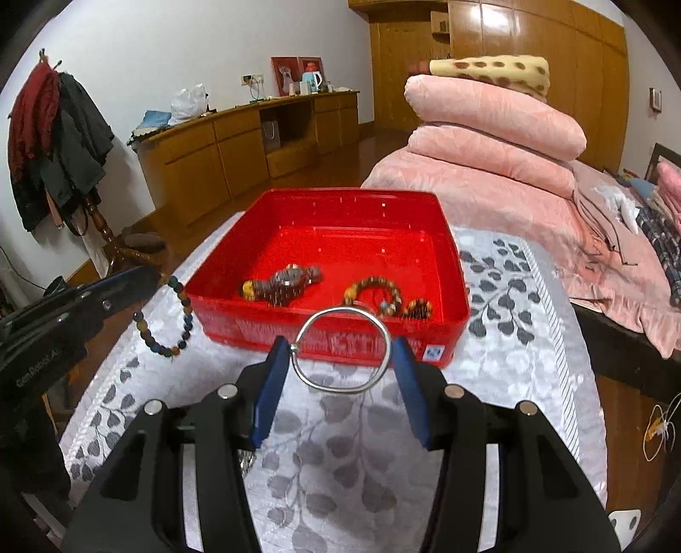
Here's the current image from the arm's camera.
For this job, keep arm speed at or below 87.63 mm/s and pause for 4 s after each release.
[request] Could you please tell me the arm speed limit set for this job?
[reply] The arm speed limit is 87.63 mm/s.
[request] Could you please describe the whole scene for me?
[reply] A gripper holds a silver-coloured ring in front of a red plastic tray containing beaded bracelets, on a table with a leaf-patterned cloth. Another beaded bracelet appears to the left of the tray. Behind the table are a bed with pink bedding, wooden furniture and dark clothes hanging beside a red garment.
[request] Which of these is closer to the viewer: the long wooden sideboard at [238, 145] or the spot at pixel [339, 397]?
[reply] spot at pixel [339, 397]
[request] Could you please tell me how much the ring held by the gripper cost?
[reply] Sorry, the photo can't tell.
[request] How much distance separates the camera from the point at [313, 81]? Report lengths in meters. No need to be exact. Just the number.
[reply] 1.8
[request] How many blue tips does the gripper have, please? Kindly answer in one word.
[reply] Two
